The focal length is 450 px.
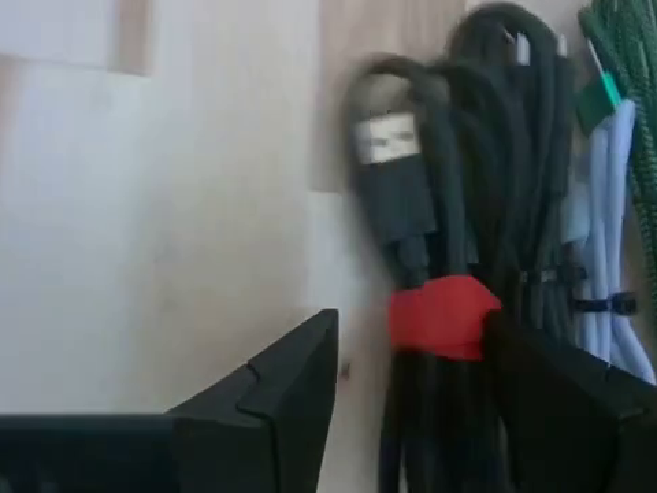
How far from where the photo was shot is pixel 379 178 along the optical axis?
4.31 inches

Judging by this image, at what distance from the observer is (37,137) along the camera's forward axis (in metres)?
0.115

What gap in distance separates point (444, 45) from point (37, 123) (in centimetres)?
11.3

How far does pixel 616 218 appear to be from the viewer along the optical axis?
12.0 cm

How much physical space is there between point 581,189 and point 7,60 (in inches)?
6.04

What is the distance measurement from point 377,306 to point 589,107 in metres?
0.096

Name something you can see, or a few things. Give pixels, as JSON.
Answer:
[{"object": "red tie", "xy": [441, 318]}, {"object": "green braided cord", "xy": [656, 234]}, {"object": "coiled black cable", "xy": [419, 206]}]

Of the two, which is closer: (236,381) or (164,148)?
(236,381)

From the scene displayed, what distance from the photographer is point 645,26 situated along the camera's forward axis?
0.128 m

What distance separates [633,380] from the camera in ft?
0.215

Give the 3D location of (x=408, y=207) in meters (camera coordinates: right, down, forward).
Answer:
(0.020, -0.009, 0.107)

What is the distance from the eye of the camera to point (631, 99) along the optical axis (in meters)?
0.127

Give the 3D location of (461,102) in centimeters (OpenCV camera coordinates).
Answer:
(3.6, -3.9, 11.6)

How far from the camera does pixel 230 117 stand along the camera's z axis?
0.123 metres

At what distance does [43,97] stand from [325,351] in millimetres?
94

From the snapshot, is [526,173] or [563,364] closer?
[563,364]

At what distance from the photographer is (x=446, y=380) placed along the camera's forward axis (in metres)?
0.098
